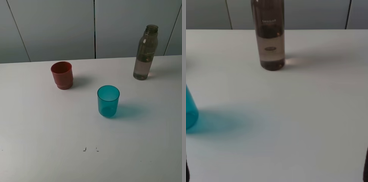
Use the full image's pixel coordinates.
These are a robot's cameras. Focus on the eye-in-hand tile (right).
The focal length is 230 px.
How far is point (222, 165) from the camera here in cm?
39.8

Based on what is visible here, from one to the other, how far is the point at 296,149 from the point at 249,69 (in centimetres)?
23.5

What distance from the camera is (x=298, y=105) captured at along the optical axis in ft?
1.58

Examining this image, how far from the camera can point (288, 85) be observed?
0.52 metres

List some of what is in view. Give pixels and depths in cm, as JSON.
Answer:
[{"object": "smoky translucent bottle", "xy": [268, 36], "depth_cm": 49.3}]

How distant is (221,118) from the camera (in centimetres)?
46.1

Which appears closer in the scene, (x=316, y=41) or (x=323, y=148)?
(x=323, y=148)

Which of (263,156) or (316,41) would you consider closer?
(263,156)

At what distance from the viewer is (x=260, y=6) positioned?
44.4 centimetres

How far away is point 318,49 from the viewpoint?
1.999 ft

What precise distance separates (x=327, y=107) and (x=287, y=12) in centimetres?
46.1

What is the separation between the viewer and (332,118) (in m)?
0.46

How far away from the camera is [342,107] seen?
1.561 ft

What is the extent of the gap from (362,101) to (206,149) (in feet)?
1.06

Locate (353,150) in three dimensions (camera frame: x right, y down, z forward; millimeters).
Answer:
(132, 104, 412)

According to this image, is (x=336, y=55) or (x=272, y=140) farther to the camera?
(x=336, y=55)

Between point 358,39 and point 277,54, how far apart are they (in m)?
0.24

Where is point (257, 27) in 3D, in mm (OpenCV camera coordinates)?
(-41, -133, 485)
